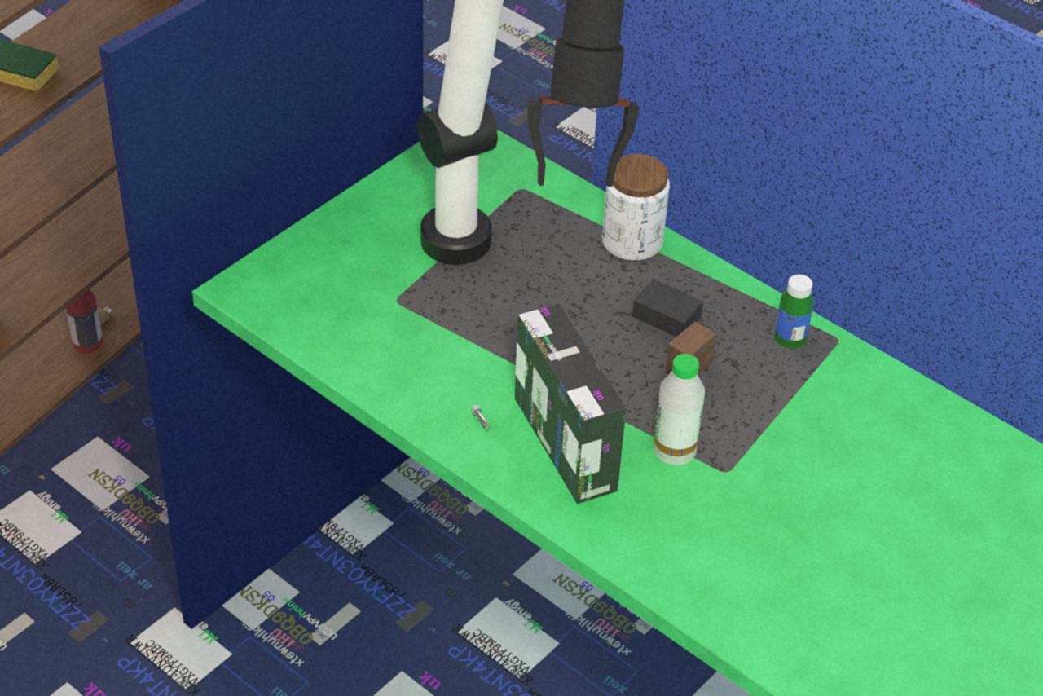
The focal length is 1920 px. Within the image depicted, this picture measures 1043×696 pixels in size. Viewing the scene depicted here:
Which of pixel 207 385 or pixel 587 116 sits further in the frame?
pixel 587 116

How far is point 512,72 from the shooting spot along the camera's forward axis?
4.254m

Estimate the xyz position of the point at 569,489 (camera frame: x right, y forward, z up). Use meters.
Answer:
(0.058, 2.302, -0.170)

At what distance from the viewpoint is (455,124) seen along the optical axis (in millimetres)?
2430

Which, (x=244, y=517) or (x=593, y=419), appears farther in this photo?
(x=244, y=517)

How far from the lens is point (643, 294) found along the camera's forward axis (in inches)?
98.93

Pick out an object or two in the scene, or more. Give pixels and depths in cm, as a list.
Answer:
- bolt [478, 414]: 238.0 cm
- bottle [679, 412]: 227.9 cm

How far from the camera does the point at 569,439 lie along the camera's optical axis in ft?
7.393

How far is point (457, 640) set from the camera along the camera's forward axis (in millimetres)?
3148

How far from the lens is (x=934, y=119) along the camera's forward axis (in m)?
2.678

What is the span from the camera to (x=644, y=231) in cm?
256.4

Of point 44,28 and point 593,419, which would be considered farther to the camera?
point 44,28

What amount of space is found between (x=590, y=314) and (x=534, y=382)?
0.769 feet

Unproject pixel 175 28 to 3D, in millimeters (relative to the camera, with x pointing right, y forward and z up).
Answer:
(-433, 2403, 401)

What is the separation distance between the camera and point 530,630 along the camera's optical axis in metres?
3.167

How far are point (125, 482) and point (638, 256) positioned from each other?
120.5 cm

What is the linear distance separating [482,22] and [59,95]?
1.110 metres

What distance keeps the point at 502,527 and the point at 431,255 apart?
0.859 metres
